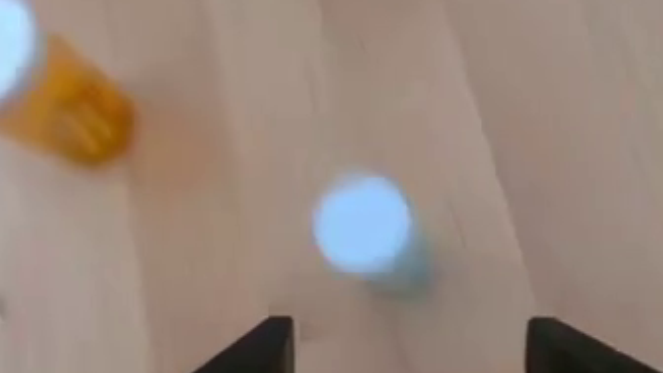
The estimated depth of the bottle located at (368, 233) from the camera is 16.5 cm.
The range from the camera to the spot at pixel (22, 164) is 28.1 cm.
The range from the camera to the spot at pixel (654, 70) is 21.9 cm.
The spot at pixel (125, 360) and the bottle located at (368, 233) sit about 12.5 cm from each other.
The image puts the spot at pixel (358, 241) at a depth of 16.5 cm.
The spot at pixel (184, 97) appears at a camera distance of 26.9 cm.
